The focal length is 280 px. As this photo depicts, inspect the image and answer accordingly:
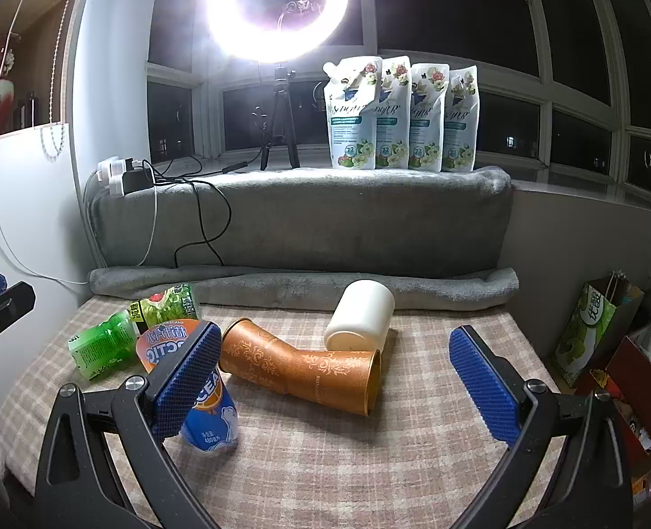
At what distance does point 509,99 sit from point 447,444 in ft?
4.506

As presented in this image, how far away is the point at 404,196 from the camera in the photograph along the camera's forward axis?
0.387m

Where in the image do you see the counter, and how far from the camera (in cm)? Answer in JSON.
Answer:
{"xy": [377, 466], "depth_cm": 19.9}

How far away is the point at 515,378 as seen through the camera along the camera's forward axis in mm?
68

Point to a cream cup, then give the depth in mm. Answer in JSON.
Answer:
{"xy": [361, 323], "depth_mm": 295}

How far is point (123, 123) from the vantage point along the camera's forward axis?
534 mm

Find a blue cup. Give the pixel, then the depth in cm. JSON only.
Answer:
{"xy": [211, 408], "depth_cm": 18.8}

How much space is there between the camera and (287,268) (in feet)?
1.495

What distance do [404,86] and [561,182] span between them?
1.210 meters

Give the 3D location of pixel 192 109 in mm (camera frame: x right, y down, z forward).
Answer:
(-591, -666, 969)

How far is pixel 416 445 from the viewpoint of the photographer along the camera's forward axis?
21.3 cm

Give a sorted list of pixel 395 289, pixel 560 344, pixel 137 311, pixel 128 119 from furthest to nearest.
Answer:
pixel 128 119 → pixel 560 344 → pixel 395 289 → pixel 137 311

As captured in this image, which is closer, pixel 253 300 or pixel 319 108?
pixel 253 300

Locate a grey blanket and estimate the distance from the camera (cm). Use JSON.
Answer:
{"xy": [332, 224], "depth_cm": 41.5}

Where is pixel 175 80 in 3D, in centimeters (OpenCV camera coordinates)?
(-56.4, -66.9, 74.0)

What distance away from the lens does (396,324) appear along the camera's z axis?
0.388m

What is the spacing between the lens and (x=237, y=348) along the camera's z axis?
0.277 metres

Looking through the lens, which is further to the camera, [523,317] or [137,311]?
[523,317]

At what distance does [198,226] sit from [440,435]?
45.4 centimetres

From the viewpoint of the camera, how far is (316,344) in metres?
0.362

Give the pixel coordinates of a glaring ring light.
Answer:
(278, 13)

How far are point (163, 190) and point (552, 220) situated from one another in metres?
0.706
